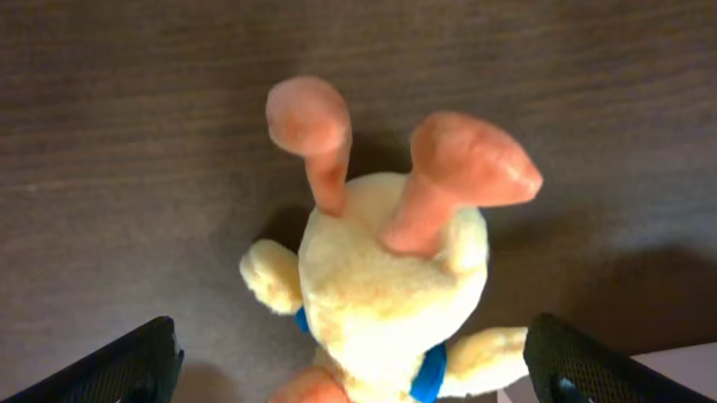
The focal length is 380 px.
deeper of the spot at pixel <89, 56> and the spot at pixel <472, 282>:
The spot at pixel <89, 56>.
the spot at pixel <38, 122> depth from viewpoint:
15 cm.
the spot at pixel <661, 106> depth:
17 cm.
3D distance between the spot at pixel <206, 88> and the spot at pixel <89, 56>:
5 cm.
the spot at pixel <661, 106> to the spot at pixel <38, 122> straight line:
27 cm.
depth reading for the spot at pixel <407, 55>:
16 cm.
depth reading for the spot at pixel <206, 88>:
15 cm.
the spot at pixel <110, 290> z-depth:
16 cm.
